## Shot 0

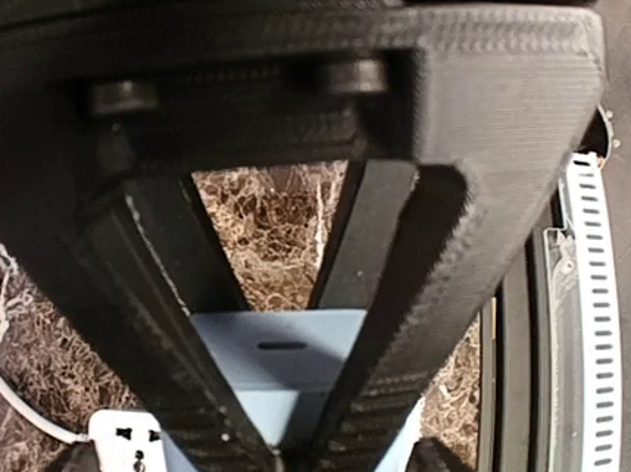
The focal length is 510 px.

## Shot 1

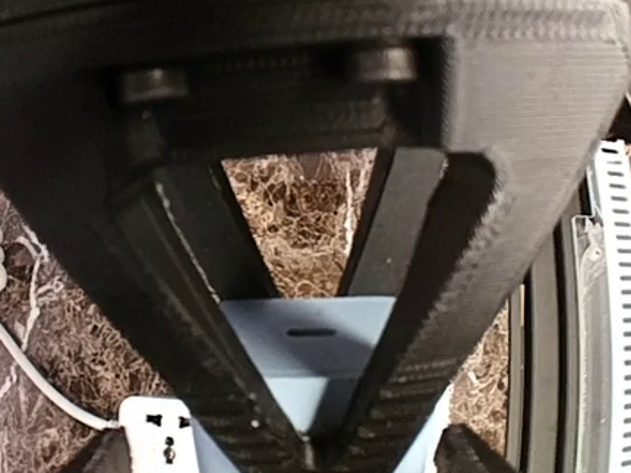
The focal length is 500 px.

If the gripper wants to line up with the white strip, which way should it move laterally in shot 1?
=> Right
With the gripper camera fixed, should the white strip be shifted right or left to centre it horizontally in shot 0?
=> Left
